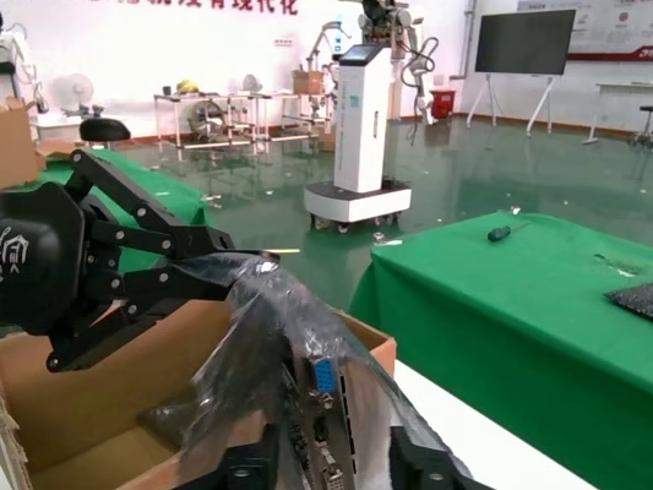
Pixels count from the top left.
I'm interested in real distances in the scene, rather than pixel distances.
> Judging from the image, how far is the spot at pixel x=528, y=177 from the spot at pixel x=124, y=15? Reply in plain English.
Best guess: 4.63m.
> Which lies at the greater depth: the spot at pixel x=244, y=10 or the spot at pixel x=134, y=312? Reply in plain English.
The spot at pixel x=244, y=10, it's more distant.
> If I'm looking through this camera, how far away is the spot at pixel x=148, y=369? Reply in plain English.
Somewhere near 0.54m.
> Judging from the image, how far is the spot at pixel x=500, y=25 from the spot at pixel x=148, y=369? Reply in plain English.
roughly 7.19m
